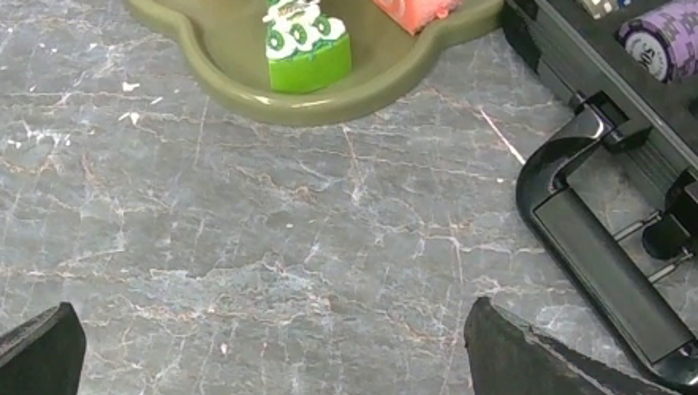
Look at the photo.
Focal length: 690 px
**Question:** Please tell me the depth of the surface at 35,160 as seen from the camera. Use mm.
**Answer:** 390 millimeters

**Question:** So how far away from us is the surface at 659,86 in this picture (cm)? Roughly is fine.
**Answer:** 34 centimeters

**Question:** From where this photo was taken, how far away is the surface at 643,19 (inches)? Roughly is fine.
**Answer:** 14 inches

